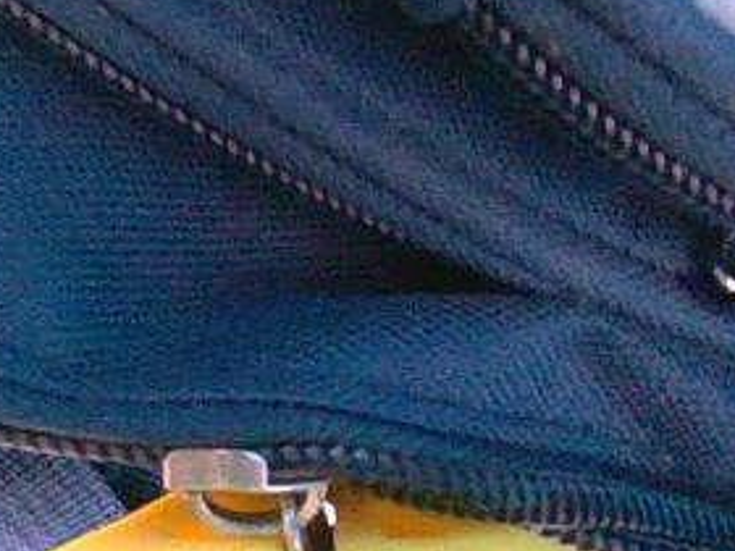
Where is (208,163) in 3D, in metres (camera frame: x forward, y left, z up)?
(0.089, 0.014, 0.010)

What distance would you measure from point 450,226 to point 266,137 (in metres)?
0.018

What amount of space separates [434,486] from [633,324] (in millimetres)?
23

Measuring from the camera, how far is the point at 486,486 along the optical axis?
8.4cm

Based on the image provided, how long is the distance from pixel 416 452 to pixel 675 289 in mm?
27

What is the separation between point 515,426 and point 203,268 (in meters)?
0.030

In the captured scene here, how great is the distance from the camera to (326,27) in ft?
0.262

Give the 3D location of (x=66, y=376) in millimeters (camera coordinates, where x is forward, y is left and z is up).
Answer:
(86, 25, -8)

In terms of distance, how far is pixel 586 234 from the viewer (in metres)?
0.089

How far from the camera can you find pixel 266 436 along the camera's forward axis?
83 millimetres

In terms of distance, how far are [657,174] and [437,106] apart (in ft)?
0.060

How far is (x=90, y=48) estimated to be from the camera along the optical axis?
7.9cm

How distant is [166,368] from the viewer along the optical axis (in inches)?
3.40

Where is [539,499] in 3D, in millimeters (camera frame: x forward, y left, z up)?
(85, -13, -17)

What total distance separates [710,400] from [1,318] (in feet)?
0.198

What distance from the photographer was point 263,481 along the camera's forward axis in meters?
0.080

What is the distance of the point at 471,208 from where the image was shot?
3.41 inches

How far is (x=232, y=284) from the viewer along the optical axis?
0.301 ft
